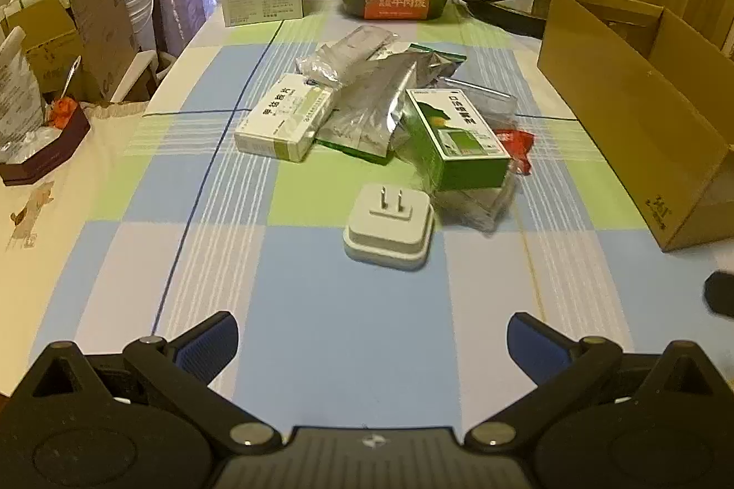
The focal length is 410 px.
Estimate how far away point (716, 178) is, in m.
0.244
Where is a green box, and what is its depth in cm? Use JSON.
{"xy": [458, 139], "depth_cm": 30.5}
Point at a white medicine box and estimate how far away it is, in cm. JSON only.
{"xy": [285, 124], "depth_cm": 38.6}
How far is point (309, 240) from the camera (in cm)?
32.6
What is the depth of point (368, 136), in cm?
38.4
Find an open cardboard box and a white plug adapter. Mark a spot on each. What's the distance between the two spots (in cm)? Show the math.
Open cardboard box: at (658, 123), depth ≈ 30.2 cm
White plug adapter: at (388, 228), depth ≈ 30.0 cm
Offset across the image ≈ 26.4 cm
Depth offset = 30.2 − 30.0 = 0.2 cm
Distance = √(offset across the image² + depth offset²) = √(26.4² + 0.2²) = 26.4 cm
